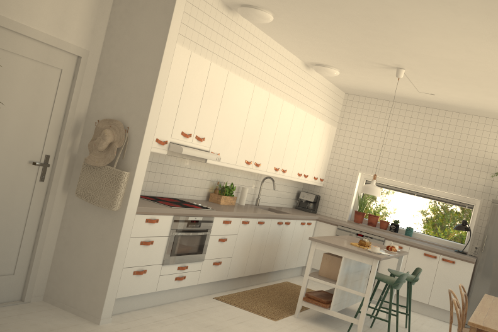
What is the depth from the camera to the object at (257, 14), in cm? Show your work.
Opposite edges: (237, 8), (272, 20)
Actual size parallel to the image plane ≈ 35.2 cm
Size in pixels = sqrt((272 - 237)^2 + (20 - 8)^2) = 37 px
Focal length ≈ 560 px
Distance = focal length * actual size / size in pixels = 560 * 35.2 / 37 = 532.8 cm
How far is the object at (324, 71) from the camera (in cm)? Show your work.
Opposite edges: (313, 67), (339, 74)
Actual size parallel to the image plane ≈ 34.9 cm
Size in pixels = sqrt((339 - 313)^2 + (74 - 67)^2) = 27 px
Distance = focal length * actual size / size in pixels = 560 * 34.9 / 27 = 723.9 cm
